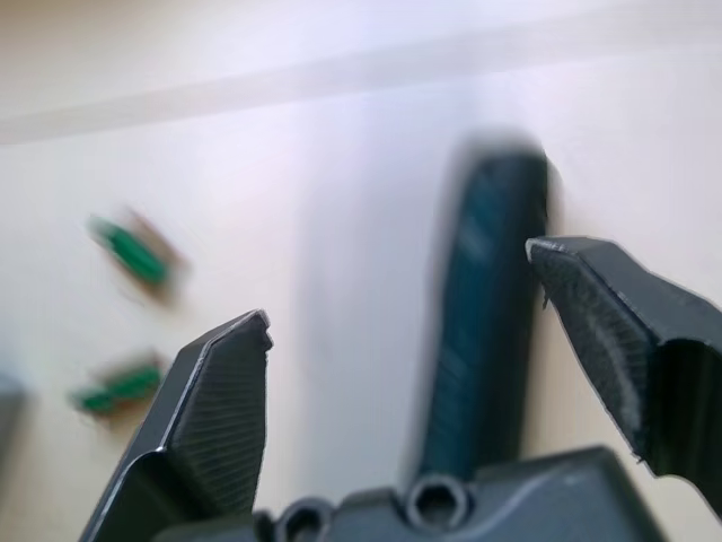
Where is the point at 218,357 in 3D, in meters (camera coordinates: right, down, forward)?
(-0.027, 0.017, 0.082)

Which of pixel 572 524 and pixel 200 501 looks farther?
pixel 200 501

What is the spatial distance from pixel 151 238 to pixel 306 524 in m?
0.183

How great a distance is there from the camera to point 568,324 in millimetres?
85

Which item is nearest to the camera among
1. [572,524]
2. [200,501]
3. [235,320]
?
[572,524]

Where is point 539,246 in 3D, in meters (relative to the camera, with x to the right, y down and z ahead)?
(0.040, -0.005, 0.098)

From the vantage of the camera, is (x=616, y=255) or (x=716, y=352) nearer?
(x=716, y=352)

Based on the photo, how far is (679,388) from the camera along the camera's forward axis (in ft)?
0.201

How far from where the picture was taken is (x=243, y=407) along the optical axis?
0.277 ft

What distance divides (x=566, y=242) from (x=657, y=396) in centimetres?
3.6

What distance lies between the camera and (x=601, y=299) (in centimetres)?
7.1

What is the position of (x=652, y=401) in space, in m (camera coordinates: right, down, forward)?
(0.042, 0.019, 0.063)

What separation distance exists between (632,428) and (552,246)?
39 millimetres

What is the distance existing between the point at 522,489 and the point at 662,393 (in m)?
0.028

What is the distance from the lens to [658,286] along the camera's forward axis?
0.069 m

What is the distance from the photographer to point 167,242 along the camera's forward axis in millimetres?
207

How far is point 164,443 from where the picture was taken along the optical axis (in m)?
0.063

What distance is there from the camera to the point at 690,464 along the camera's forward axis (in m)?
0.062

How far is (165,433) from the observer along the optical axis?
0.211 ft

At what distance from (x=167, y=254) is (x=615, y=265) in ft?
0.615

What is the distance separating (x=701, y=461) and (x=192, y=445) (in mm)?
73

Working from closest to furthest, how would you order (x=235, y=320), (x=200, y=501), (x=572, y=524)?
(x=572, y=524), (x=200, y=501), (x=235, y=320)

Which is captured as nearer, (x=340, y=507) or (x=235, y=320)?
(x=340, y=507)
